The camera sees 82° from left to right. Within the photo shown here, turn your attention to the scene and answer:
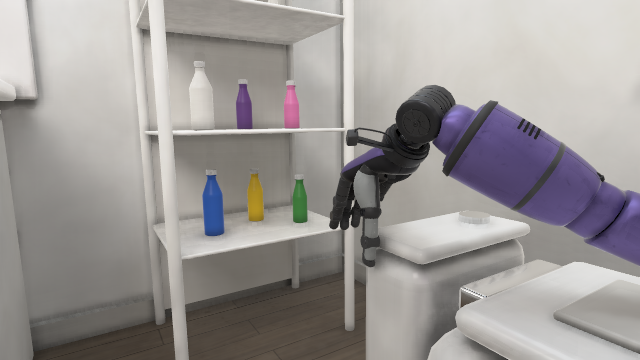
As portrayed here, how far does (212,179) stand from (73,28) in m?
0.71

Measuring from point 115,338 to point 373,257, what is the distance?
1132 millimetres

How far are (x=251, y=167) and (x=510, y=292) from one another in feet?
3.81

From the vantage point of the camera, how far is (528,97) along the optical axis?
1.06 m

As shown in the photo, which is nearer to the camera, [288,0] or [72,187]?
[72,187]

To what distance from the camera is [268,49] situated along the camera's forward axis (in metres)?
1.57

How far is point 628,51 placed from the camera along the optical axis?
0.86 meters

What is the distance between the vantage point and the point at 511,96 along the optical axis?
3.633 feet

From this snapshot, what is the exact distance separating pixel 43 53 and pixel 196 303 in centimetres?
107.3

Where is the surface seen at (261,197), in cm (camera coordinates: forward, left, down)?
(141.9, 22.3, 6.7)

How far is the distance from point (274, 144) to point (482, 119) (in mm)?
1159

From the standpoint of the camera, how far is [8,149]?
3.976ft

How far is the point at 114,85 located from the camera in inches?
53.00

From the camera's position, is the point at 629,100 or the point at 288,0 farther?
the point at 288,0

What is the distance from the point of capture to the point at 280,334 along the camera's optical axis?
137.0cm

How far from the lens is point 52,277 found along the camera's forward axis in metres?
1.31

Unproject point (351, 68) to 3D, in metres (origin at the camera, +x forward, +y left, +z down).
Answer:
(1.253, -0.106, -0.376)

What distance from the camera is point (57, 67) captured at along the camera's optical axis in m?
1.25

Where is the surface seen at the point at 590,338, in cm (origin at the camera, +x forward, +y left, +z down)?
(49.8, -36.2, 21.2)

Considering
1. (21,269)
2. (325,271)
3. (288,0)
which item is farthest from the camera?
(325,271)

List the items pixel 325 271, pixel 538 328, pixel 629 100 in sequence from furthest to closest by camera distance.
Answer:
pixel 325 271, pixel 629 100, pixel 538 328

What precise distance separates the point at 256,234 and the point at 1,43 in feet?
3.22

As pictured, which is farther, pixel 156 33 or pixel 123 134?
pixel 123 134
